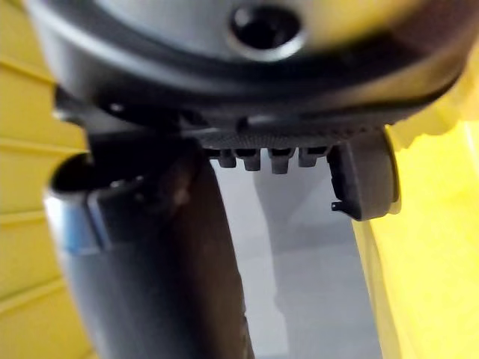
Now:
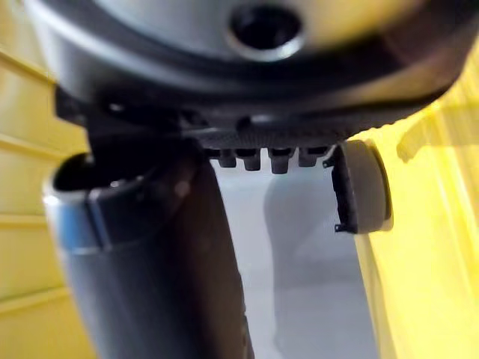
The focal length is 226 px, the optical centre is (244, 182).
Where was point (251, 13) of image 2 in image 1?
on the gripper
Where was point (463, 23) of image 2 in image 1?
on the gripper
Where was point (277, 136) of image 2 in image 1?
on the gripper
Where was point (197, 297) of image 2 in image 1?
on the gripper
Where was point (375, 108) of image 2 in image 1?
on the gripper
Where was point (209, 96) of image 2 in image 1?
on the gripper
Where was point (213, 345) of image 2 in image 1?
on the gripper
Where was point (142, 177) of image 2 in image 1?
on the gripper
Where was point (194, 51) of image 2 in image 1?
moved
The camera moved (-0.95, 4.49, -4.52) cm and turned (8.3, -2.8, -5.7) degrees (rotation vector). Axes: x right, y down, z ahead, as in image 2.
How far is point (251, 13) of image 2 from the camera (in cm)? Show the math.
Match in image 1: it moves with the camera, so can't triangulate
Estimated depth: about 3.9 cm
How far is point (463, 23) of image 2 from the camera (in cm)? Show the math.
Match in image 1: it moves with the camera, so can't triangulate
Estimated depth: about 3.8 cm
